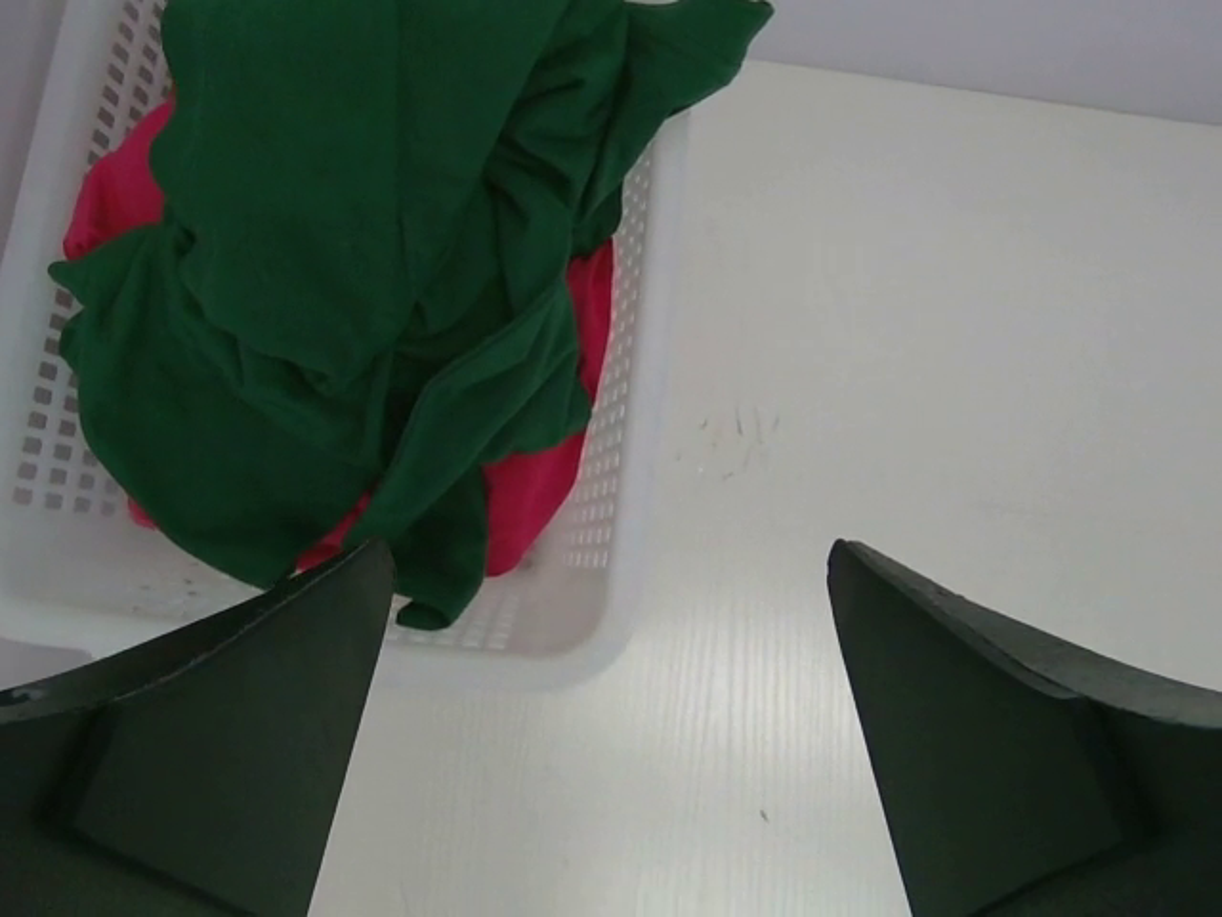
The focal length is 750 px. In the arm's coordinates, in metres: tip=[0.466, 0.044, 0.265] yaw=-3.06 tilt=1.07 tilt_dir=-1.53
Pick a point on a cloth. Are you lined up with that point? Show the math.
Cloth: pixel (337, 323)
Going straight down, the gripper lands at: (584, 584)
Error right in the image ≈ -0.090 m
Error up in the image ≈ 0.089 m
Image right, in the arm's axes = (cos(yaw), sin(yaw)) = (cos(-3.06), sin(-3.06)) = (-0.997, -0.082)
Image up, in the arm's axes = (-sin(yaw), cos(yaw)) = (0.082, -0.997)
Move = error right × image right + error up × image up = -0.090 × (-0.997, -0.082) + 0.089 × (0.082, -0.997) = (0.097, -0.081) m
New position = tip + move = (0.466, 0.044) + (0.097, -0.081) = (0.563, -0.037) m
Distance to move = √(0.097² + (-0.081)²) = 0.126 m
Lined up (within 0.02 m)? 0.126 ≥ 0.02, so no
